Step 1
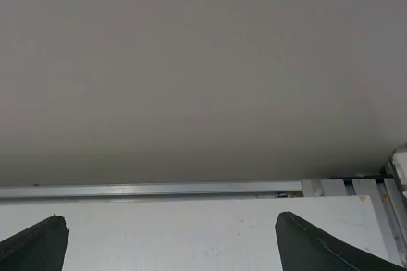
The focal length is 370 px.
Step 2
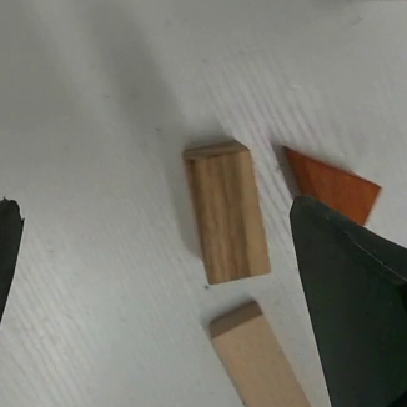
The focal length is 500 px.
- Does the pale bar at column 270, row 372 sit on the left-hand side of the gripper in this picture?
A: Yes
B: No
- B
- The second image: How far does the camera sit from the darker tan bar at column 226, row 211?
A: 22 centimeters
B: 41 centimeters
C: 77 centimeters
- A
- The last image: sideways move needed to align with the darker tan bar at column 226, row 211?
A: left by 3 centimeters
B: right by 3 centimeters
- B
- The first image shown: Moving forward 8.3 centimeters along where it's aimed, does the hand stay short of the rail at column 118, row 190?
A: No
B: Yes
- B
